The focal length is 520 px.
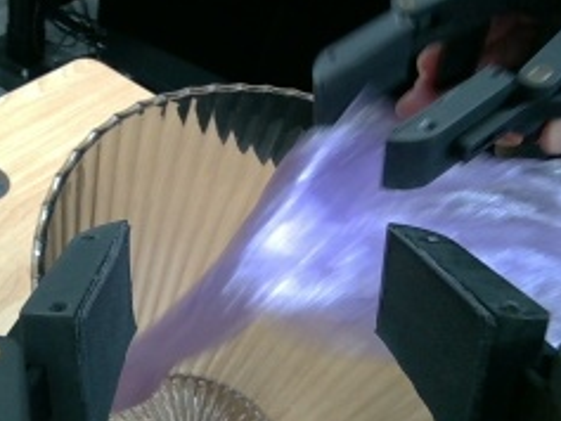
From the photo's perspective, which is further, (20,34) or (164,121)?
(20,34)

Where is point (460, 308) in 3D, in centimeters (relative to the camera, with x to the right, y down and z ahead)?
(2.4, 1.3, 7.2)

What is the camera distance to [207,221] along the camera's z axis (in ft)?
0.822

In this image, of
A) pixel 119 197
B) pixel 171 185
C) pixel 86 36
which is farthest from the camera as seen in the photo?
pixel 86 36

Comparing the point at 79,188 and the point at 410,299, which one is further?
the point at 79,188

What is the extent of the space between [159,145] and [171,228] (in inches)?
1.70

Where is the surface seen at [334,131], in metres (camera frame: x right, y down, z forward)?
(0.019, -0.029, 0.194)

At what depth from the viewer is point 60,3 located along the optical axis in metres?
1.536

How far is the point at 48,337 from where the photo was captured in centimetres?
6.7

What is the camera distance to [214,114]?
228 millimetres

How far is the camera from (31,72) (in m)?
1.561

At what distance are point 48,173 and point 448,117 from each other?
17.04 inches

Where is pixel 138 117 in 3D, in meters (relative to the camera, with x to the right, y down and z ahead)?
(-0.057, -0.037, 0.200)

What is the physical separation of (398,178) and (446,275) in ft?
0.290

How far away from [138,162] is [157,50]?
4.651 ft

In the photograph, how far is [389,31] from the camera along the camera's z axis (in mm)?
185

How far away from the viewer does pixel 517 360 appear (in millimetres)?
68

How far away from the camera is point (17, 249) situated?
41.5cm

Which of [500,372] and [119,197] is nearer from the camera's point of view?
[500,372]

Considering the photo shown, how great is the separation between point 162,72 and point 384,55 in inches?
58.13

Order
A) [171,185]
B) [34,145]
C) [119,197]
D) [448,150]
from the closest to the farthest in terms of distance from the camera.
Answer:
[448,150]
[119,197]
[171,185]
[34,145]

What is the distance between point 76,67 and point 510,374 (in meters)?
0.647

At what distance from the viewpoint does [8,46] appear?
1549mm
